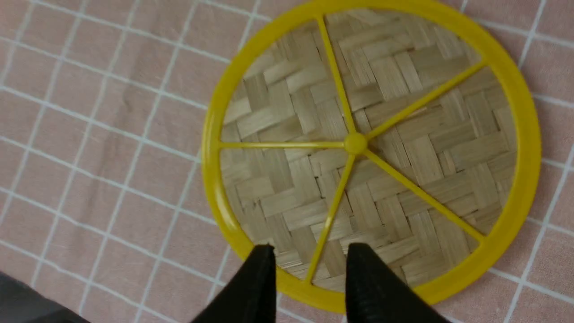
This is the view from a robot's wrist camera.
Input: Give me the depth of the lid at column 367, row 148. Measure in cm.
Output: ~27.3 cm
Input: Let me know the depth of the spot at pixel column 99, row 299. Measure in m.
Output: ~0.340 m
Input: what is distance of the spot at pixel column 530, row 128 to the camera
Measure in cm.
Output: ~25.5 cm
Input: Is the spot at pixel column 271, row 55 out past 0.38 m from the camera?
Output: no
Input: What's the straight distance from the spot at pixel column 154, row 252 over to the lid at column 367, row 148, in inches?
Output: ~7.4 in
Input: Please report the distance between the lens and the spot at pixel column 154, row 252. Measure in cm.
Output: ~32.6 cm
